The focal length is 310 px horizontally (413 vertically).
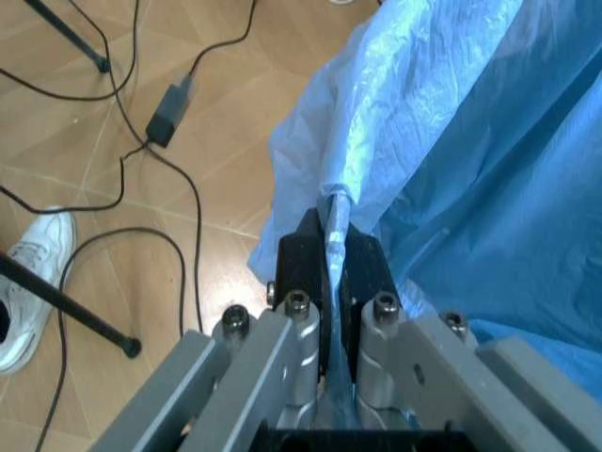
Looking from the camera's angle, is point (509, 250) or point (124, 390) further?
point (124, 390)

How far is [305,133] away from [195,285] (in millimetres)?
639

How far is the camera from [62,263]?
674 mm

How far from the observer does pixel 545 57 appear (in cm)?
16.3

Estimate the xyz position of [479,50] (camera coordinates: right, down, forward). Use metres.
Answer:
(0.077, -0.056, 0.131)

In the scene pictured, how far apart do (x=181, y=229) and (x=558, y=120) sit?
0.725 metres

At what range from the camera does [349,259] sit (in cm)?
9.8

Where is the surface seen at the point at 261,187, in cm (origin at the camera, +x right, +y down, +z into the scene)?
(-10.1, -7.3, 80.2)

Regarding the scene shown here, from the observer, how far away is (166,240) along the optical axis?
0.739 meters

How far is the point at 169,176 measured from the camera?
781mm

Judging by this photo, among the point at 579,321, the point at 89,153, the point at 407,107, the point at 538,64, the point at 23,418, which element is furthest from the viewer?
the point at 89,153

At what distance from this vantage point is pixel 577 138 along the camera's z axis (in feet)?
0.575

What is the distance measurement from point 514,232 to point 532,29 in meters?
0.100

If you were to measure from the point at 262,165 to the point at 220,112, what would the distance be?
16.8 cm

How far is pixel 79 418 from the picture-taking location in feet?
2.053

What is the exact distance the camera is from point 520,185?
0.200 m

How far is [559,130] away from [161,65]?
3.029 feet

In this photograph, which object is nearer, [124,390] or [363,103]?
[363,103]

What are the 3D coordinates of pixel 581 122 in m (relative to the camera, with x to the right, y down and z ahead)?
(0.159, -0.043, 0.173)

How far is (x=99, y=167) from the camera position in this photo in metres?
0.766

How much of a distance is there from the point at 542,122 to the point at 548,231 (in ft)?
0.179

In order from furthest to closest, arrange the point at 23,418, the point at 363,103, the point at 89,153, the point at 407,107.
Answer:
the point at 89,153, the point at 23,418, the point at 407,107, the point at 363,103
